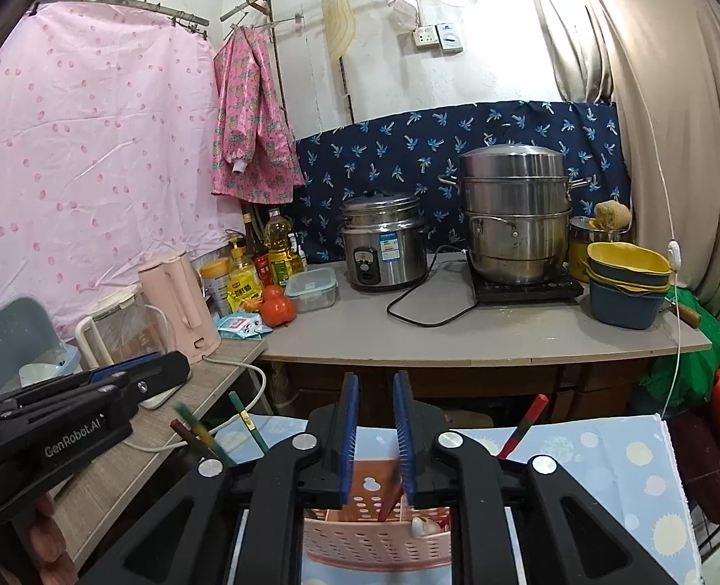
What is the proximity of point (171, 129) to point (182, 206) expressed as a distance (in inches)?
11.08

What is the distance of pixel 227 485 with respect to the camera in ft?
0.199

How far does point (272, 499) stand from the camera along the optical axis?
0.179ft

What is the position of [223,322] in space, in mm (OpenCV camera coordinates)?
(-375, 80, 784)

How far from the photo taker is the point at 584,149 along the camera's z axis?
2.354 feet

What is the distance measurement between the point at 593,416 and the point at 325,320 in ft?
2.642

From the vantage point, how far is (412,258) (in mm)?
855

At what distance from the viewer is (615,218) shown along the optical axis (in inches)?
23.19

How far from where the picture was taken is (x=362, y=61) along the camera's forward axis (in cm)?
95.1

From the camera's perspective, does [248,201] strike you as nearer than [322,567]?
No

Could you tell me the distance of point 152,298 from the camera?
55.8 cm

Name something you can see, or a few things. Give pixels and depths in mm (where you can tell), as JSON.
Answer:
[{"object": "pink perforated utensil basket", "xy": [378, 539], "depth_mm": 194}, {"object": "dark red chopstick", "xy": [391, 502]}]

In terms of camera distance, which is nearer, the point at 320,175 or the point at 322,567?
the point at 322,567

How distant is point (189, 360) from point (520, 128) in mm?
1161

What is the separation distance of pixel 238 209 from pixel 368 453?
3.238 feet

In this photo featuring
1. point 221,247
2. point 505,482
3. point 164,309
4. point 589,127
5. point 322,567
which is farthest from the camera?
point 221,247

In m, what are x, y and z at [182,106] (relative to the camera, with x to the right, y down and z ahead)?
(-0.640, -0.670, 0.813)

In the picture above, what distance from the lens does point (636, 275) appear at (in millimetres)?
417
